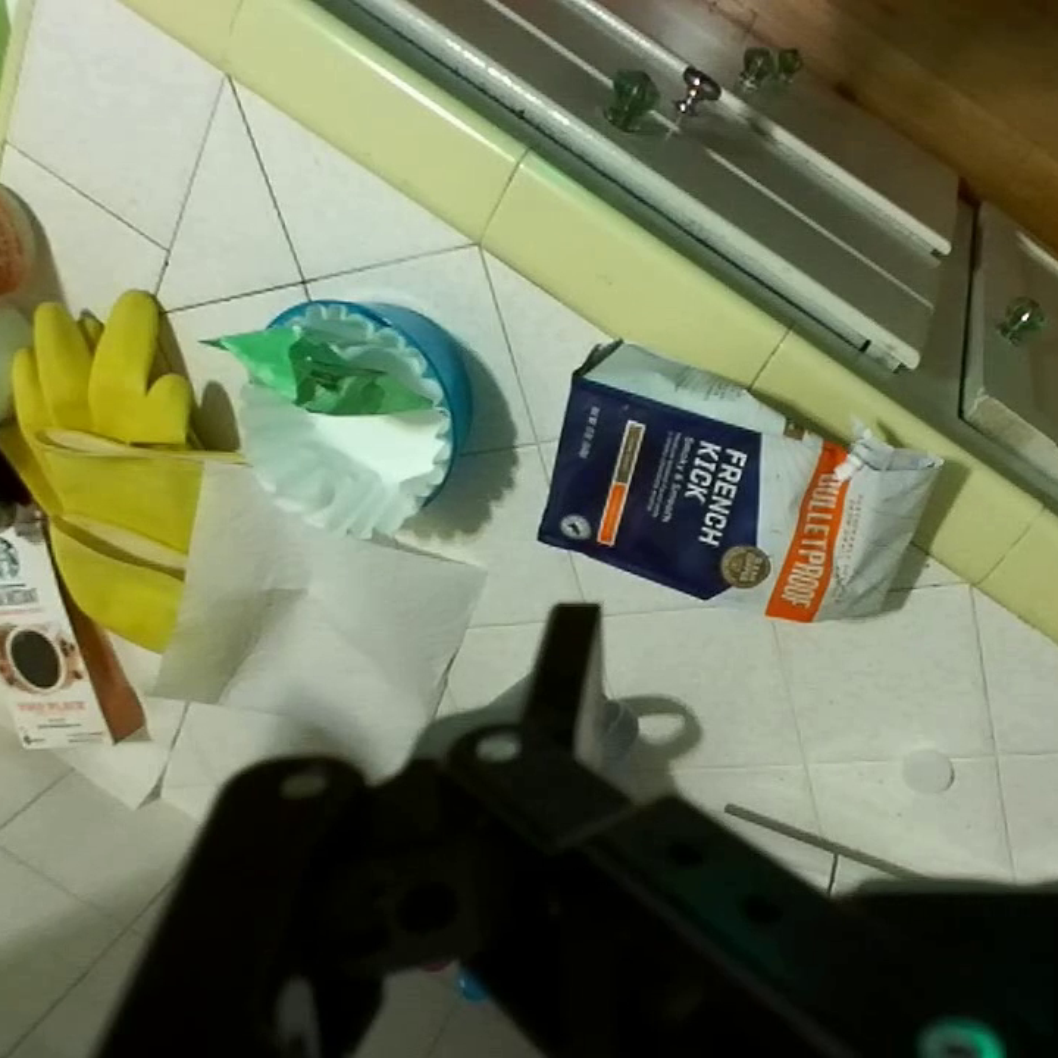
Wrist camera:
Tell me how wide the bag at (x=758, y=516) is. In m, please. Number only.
0.100
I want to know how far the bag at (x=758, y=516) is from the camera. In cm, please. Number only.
50.1
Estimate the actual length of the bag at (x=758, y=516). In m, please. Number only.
0.172
